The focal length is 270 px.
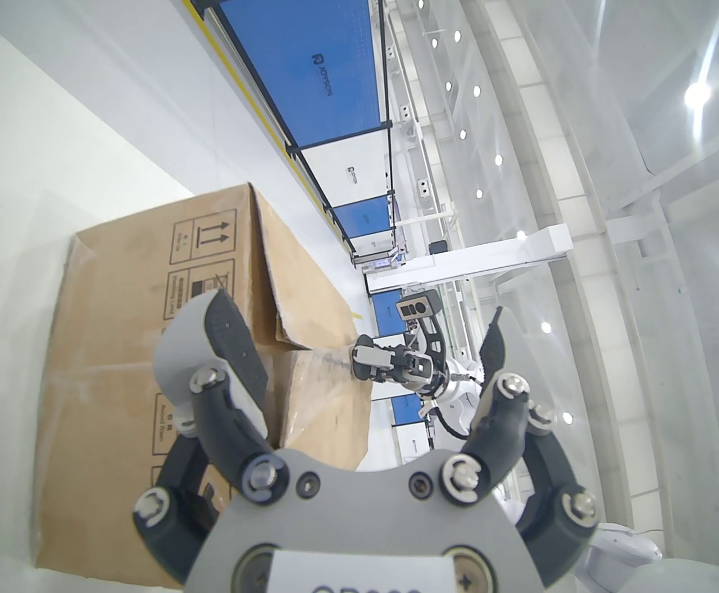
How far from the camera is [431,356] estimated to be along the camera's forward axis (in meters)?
0.422

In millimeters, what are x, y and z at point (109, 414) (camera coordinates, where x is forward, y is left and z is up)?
(150, 152, -70)

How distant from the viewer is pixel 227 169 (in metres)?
1.572

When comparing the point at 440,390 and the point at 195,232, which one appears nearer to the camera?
the point at 195,232

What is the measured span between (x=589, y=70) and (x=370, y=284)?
18.140 feet

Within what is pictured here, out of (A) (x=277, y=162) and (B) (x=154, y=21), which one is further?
(A) (x=277, y=162)

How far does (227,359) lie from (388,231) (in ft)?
16.683

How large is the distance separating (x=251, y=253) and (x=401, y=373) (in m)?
0.252

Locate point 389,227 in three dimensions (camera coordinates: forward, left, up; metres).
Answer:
(4.870, -0.459, 1.260)

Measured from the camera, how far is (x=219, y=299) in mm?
100

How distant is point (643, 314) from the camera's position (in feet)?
14.054

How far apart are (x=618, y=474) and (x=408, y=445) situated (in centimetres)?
389.0

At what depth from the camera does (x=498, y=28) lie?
506.2cm

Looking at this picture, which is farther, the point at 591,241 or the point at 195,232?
the point at 591,241

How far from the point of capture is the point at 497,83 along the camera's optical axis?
5552 mm

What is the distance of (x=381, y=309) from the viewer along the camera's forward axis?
655.9cm

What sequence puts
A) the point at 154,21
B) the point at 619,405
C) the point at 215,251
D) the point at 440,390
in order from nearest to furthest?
1. the point at 215,251
2. the point at 440,390
3. the point at 154,21
4. the point at 619,405

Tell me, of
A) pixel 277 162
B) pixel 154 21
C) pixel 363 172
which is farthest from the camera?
pixel 363 172

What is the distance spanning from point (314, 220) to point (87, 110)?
326.8cm

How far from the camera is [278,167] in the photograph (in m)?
2.426

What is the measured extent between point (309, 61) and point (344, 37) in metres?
0.311

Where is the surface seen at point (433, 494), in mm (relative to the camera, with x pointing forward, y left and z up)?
(57, -15, -43)

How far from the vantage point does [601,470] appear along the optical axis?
15.564 feet
